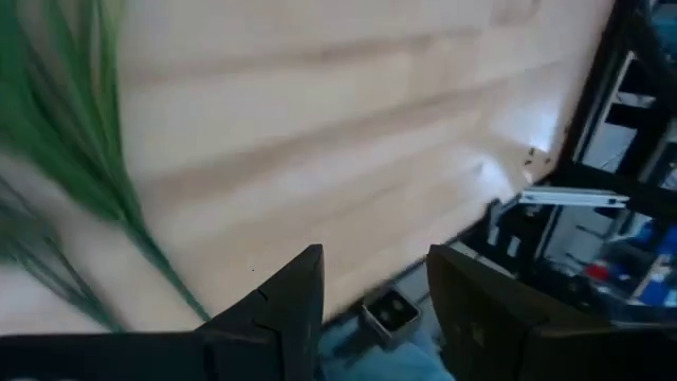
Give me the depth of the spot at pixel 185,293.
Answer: It's 20.7 cm away.
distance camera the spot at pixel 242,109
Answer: I'd say 18.0 cm.
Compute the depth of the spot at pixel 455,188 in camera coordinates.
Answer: Roughly 35.3 cm from the viewpoint.
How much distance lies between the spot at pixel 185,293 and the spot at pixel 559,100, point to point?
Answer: approx 45.5 cm
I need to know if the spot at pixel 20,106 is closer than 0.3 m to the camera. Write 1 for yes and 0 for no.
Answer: 1
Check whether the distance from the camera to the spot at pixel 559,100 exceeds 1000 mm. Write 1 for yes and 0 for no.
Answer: 0
